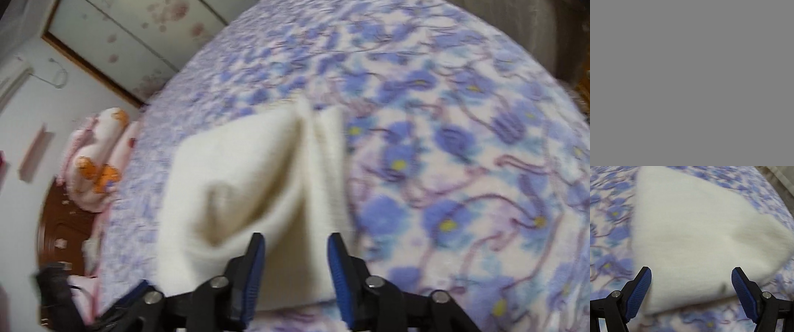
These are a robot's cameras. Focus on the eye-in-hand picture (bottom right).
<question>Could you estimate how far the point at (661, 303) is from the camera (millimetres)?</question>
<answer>134 mm</answer>
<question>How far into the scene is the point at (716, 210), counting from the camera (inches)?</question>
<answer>8.6 in</answer>
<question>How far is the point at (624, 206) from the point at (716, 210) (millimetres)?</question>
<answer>208 mm</answer>
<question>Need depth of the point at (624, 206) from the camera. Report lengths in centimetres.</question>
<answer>25.3 cm</answer>
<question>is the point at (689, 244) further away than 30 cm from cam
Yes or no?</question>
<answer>No</answer>
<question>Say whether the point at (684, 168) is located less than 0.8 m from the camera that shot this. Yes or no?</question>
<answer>Yes</answer>
